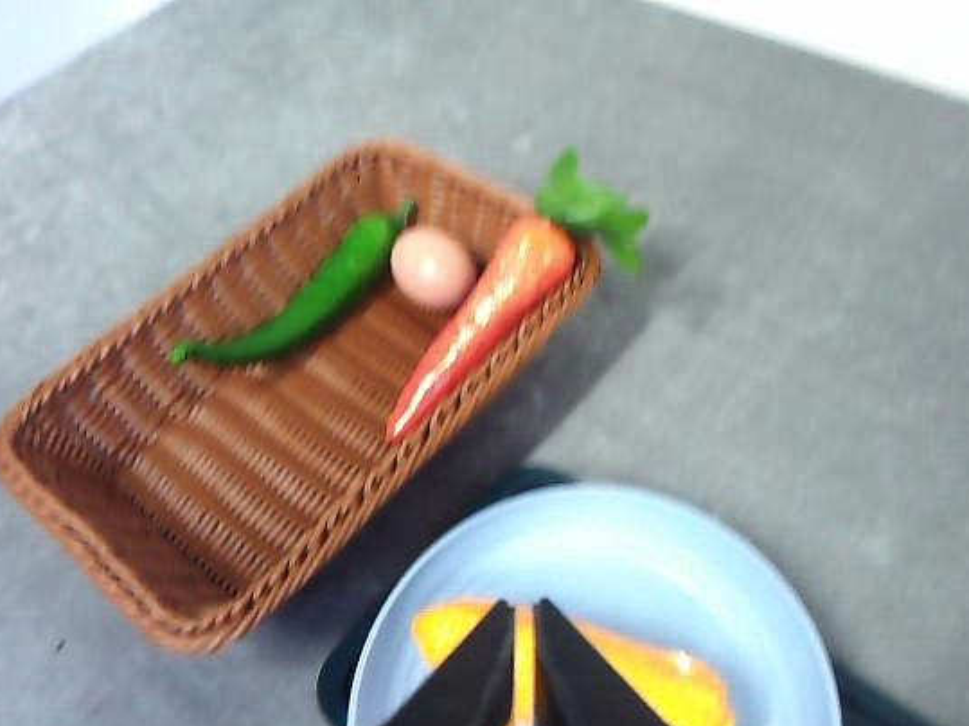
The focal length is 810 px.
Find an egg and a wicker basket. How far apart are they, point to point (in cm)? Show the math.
Egg: pixel (435, 274), depth ≈ 46.1 cm
Wicker basket: pixel (200, 486), depth ≈ 43.5 cm
Gap in the image plane ≈ 17.1 cm
Depth gap = 46.1 - 43.5 = 2.6 cm
Total distance = √(gap in the image plane² + depth gap²) = √(17.1² + 2.6²) = 17.3 cm
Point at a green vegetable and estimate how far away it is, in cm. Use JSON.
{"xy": [351, 268], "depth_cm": 48.2}
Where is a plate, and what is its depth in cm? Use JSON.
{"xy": [631, 561], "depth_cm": 38.7}
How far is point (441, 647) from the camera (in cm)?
34.1
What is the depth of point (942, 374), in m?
0.439
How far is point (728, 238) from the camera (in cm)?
51.5
